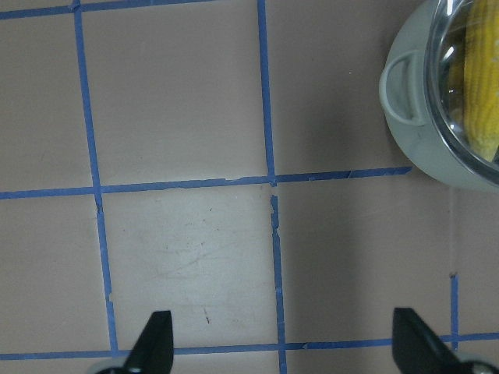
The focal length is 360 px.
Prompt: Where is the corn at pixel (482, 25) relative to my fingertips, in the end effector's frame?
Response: 225 millimetres to the right / 202 millimetres up / 240 millimetres forward

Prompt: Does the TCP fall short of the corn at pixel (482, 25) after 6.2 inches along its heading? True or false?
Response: True

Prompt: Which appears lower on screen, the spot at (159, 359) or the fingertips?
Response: The spot at (159, 359)

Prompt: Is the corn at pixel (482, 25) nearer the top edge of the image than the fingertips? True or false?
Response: True

